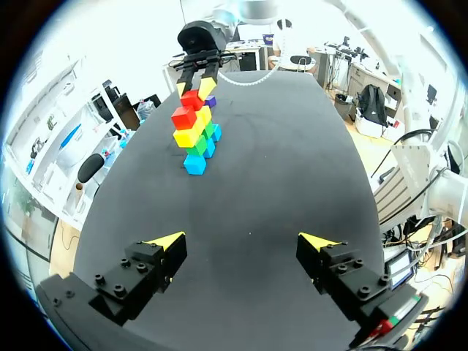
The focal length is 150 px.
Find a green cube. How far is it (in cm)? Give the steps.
Location: (199, 149)
Opposite edges: (191, 154), (206, 140)
Span in pixels = sqrt((206 - 191)^2 + (154 - 140)^2) = 21 px
Actual span: about 3.8 cm
Depth = focal length * actual span / span in pixels = 150 * 3.8 / 21 = 27.1 cm
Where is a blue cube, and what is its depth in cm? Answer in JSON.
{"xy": [194, 164], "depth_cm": 27.0}
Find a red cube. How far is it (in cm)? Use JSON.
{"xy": [184, 117], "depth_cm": 21.8}
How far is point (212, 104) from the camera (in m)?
0.446
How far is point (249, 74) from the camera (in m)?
0.632
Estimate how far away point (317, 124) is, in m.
0.350
